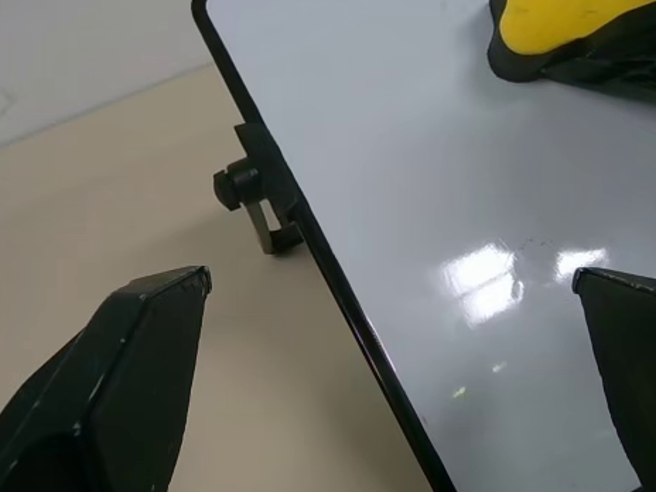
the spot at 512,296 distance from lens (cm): 14.3
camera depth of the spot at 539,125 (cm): 16.0
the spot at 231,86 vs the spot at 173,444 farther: spot at 231,86
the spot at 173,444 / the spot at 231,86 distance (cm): 11.7
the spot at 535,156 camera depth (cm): 15.7
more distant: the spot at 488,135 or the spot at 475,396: spot at 488,135
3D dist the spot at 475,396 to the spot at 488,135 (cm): 7.4
